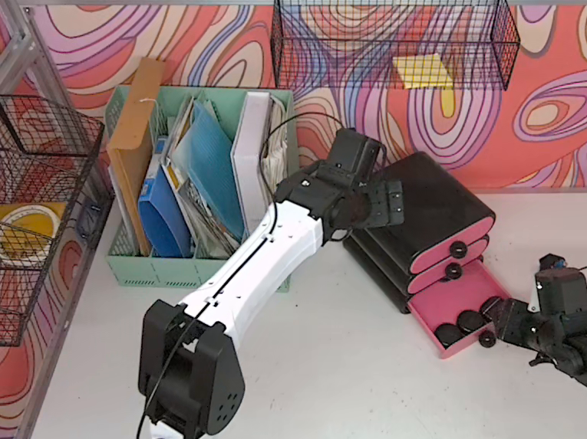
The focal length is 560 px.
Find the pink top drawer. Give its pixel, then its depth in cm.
(458, 247), 92.9 cm
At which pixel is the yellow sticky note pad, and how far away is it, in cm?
(425, 70), 93.0 cm
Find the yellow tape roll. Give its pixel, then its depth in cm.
(21, 233), 71.1 cm
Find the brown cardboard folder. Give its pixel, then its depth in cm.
(131, 155), 82.3 cm
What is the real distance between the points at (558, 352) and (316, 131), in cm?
67.2
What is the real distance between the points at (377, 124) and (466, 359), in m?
0.496
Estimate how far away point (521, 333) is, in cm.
83.5
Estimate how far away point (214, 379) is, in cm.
51.9
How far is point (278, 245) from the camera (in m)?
0.600
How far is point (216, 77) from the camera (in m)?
1.057
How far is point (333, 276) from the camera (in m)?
1.088
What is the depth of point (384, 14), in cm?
97.3
